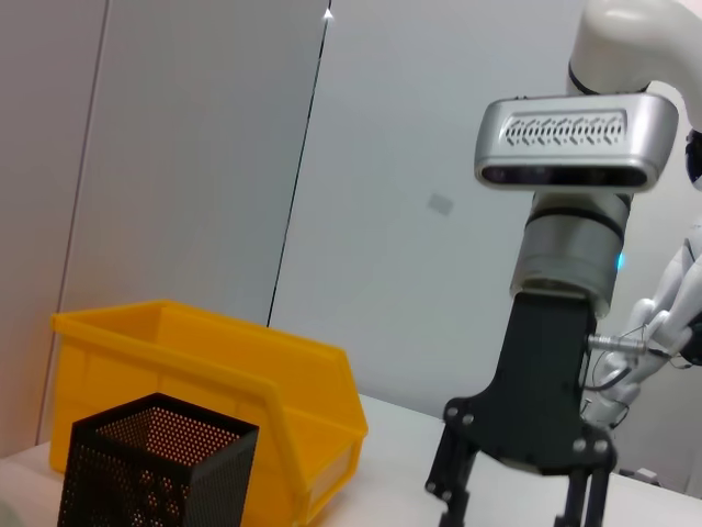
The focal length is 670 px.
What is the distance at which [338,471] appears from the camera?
1.667 feet

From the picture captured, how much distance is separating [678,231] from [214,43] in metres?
2.135

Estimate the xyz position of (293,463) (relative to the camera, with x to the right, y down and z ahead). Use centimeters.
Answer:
(-3.2, 12.8, 43.3)

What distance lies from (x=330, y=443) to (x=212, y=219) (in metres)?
0.293

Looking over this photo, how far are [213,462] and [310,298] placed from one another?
571 mm

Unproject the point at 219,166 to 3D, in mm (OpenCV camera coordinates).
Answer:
(-131, -107, 711)

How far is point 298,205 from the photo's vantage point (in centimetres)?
90.1

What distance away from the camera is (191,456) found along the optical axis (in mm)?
393

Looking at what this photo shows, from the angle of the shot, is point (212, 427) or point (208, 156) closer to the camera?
point (212, 427)

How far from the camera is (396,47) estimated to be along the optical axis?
0.856 meters

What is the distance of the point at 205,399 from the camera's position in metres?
0.454

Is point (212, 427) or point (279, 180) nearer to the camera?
point (212, 427)

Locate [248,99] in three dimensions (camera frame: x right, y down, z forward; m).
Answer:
(-0.105, -0.184, 0.738)

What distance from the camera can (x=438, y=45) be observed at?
0.841 metres

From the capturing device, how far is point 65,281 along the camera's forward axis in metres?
0.533

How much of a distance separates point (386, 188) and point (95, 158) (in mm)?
418

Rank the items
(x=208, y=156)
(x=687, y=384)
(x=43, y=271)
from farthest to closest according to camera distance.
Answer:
(x=687, y=384) > (x=208, y=156) > (x=43, y=271)

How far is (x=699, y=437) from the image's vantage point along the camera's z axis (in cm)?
235.7

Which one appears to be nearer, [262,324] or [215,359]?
[215,359]

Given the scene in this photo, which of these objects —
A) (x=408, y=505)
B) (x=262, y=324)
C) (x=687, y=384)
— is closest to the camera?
(x=408, y=505)

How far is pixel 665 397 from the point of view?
2.387 m

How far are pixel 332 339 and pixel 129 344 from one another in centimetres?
45.4

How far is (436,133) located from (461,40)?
11.7 cm
